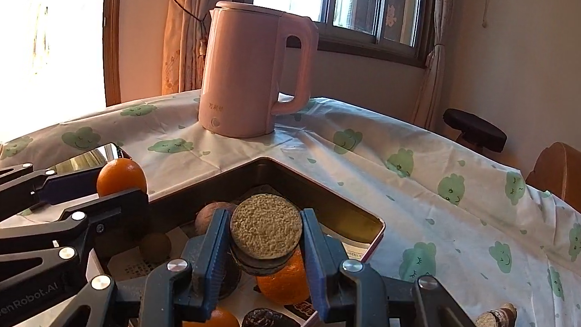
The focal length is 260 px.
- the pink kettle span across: 0.171 m
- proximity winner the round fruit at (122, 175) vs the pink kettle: The round fruit
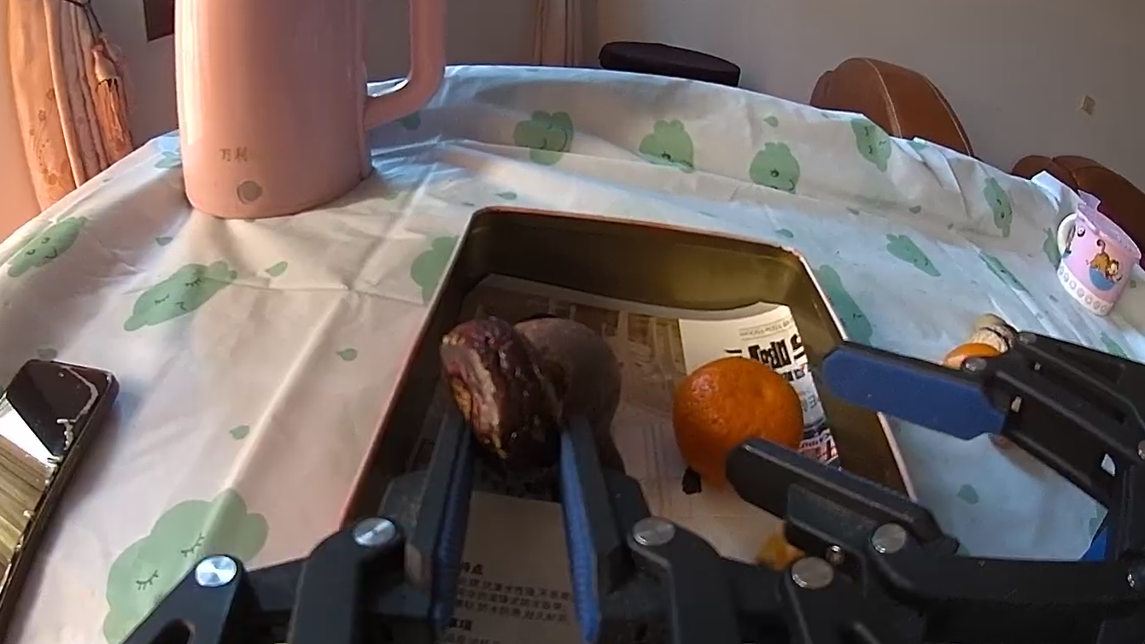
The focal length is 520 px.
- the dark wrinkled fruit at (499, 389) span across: 0.020 m
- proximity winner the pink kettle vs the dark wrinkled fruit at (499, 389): The dark wrinkled fruit
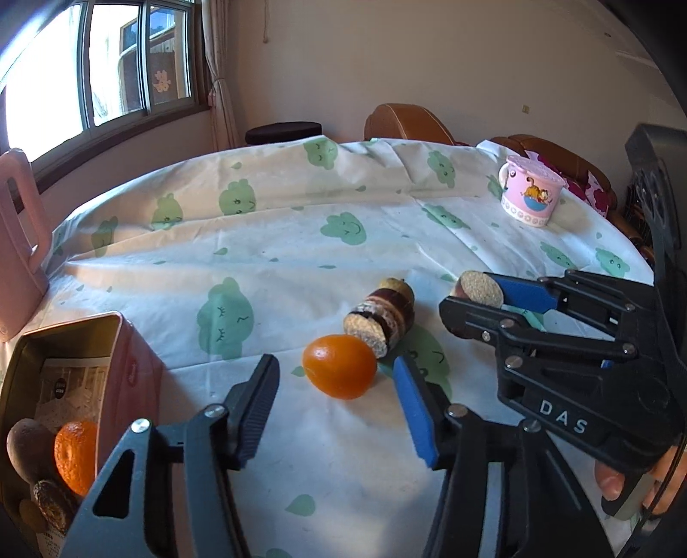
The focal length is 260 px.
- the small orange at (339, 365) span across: 0.037 m
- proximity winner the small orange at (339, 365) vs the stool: The small orange
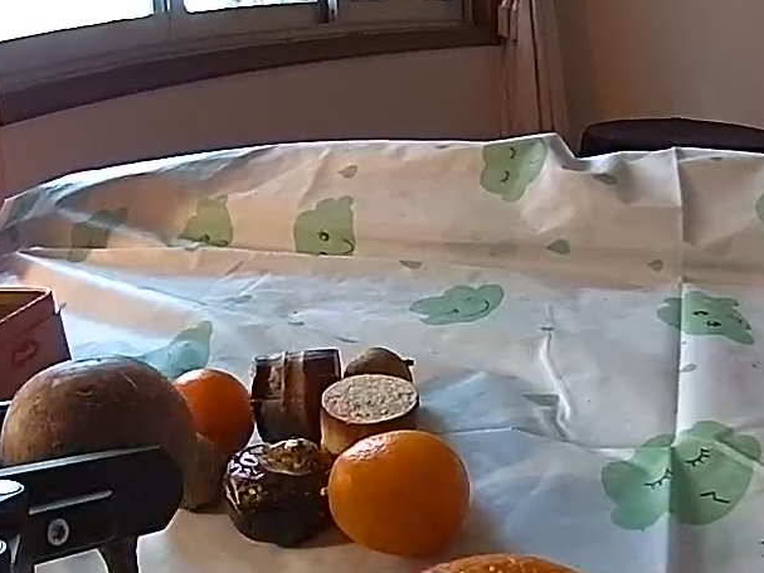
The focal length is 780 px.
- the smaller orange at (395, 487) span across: 0.039 m
